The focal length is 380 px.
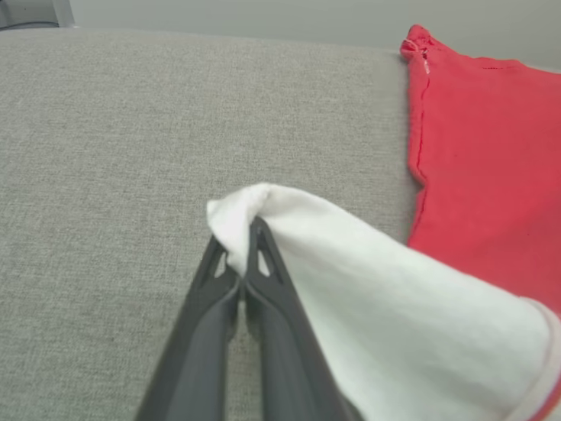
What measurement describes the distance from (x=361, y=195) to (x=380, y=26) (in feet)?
1.51

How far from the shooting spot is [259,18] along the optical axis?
0.57 m

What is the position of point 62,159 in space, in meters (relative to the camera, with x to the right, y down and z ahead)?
(-0.130, -0.031, 0.207)

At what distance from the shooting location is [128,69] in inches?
11.12

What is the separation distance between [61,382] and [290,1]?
0.57 m

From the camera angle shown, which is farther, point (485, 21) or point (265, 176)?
point (485, 21)

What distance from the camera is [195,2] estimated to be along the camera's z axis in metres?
0.55

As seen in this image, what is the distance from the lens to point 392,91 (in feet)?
0.99

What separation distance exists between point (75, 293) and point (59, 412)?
49 mm

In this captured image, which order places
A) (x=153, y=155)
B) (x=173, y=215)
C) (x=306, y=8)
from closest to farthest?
1. (x=173, y=215)
2. (x=153, y=155)
3. (x=306, y=8)

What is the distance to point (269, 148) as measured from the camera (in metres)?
0.23

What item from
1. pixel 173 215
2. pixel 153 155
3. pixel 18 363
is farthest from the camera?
pixel 153 155

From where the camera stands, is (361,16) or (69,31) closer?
(69,31)

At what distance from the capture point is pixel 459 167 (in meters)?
0.24

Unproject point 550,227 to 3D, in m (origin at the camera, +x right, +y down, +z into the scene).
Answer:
(0.135, 0.008, 0.205)

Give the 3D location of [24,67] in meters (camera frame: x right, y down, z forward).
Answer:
(-0.209, -0.118, 0.274)

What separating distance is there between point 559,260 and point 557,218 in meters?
0.03

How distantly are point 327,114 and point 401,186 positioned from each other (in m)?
0.08

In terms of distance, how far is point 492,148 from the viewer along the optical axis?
252mm

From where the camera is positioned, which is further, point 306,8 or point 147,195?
point 306,8

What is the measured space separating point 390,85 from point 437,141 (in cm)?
8.0

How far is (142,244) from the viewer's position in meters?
0.18

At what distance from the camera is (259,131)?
24.4 centimetres
